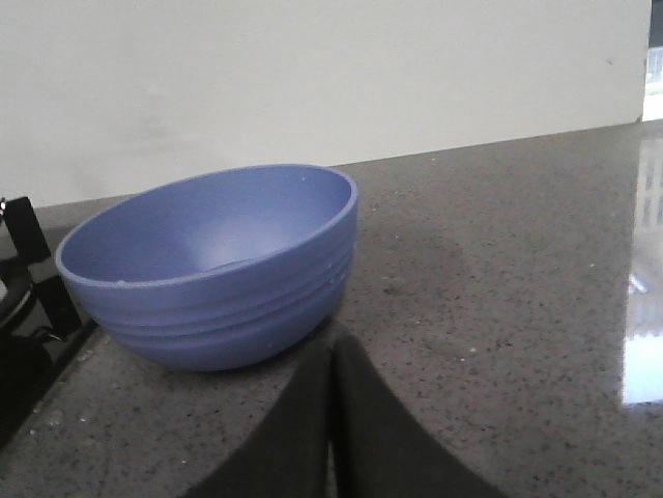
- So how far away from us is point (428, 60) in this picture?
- Around 540 mm.
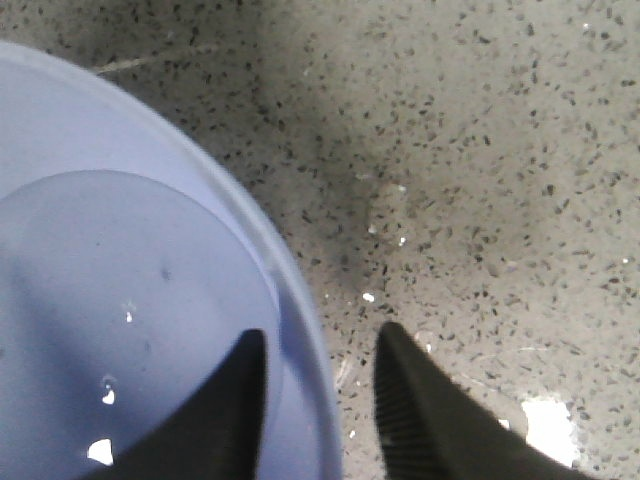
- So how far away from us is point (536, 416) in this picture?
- Around 147 mm.
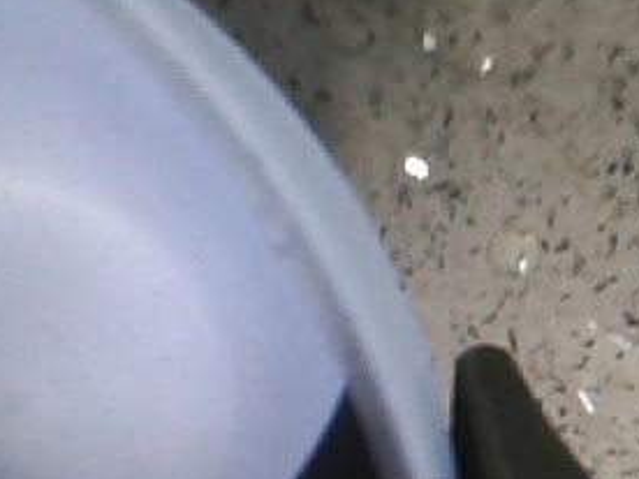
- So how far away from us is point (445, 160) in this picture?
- Around 184 mm.
